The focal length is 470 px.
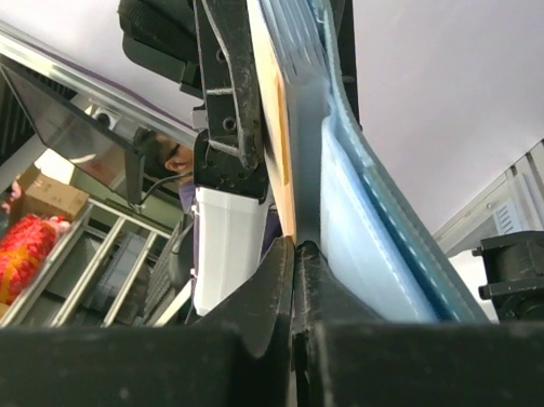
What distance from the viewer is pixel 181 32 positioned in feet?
0.931

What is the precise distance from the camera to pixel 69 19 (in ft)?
2.153

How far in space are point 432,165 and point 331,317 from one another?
2.255ft

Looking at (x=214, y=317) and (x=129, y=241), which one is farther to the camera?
(x=129, y=241)

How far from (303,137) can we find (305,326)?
0.220 feet

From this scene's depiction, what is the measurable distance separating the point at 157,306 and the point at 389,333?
0.830m

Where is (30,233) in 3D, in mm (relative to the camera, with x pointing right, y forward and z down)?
(-1891, 3803, 236)

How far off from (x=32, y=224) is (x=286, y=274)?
423.3 cm

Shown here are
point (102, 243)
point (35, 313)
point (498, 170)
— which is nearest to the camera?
point (498, 170)

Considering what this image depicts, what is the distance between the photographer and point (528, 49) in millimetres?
572

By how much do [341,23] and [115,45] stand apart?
551 millimetres

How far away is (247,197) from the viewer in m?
0.357

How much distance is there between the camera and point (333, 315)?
0.084 m

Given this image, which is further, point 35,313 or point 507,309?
point 35,313

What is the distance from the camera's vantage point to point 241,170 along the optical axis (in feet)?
1.100

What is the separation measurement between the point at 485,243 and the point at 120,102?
0.543 m

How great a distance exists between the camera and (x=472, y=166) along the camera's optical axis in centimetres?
70.9

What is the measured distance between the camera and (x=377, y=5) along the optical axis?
57.4 cm

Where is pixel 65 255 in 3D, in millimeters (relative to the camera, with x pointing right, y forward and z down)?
(-1737, 4073, 436)

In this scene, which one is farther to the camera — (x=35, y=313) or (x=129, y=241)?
(x=129, y=241)

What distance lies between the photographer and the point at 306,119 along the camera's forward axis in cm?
13.2

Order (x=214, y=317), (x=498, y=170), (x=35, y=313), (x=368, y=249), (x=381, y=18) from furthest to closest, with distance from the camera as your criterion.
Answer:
(x=35, y=313) > (x=498, y=170) > (x=381, y=18) > (x=368, y=249) > (x=214, y=317)

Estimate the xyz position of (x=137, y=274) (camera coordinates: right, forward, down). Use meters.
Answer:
(-1.157, 4.163, 0.618)
